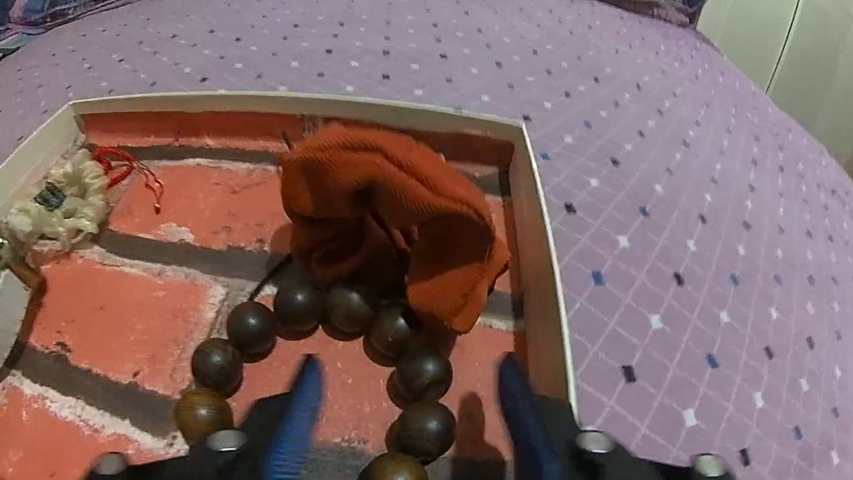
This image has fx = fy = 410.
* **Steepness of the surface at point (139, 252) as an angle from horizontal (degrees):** 2°
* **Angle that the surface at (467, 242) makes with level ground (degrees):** 86°
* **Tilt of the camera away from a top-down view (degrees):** 44°
